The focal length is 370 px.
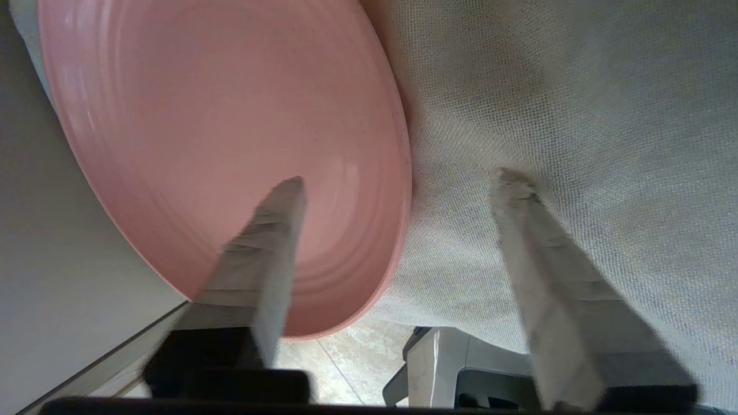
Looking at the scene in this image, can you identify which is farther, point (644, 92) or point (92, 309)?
point (92, 309)

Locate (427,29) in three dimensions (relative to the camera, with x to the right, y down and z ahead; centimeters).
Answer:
(1.7, -5.3, 10.9)

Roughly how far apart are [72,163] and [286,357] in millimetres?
1007

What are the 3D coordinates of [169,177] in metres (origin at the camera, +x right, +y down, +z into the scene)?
(-0.107, -0.017, 0.197)

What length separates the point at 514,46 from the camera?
10.0cm

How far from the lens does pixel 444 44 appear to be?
4.28 inches

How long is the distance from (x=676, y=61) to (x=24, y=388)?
33.1 cm

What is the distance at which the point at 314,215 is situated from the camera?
0.165 meters

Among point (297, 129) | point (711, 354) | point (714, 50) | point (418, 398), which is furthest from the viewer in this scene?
point (418, 398)

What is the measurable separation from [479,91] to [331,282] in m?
0.102

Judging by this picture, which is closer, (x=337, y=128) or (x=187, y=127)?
(x=337, y=128)

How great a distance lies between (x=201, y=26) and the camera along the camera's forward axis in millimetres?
149

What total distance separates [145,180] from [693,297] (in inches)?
9.24

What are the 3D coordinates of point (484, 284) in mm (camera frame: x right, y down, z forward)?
(43, 29, 140)

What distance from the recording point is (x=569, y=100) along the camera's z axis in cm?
9.7

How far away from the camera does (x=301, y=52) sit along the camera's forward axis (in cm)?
12.8

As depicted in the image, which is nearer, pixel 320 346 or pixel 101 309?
pixel 101 309

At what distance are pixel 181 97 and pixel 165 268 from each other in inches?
3.61

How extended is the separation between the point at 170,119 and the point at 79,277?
13.7cm

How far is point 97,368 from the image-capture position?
0.244m

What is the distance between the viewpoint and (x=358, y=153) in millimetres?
140

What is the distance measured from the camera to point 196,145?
18.5 centimetres

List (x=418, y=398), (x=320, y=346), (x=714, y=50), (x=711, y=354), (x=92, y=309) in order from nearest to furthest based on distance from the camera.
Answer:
(x=714, y=50)
(x=711, y=354)
(x=92, y=309)
(x=418, y=398)
(x=320, y=346)
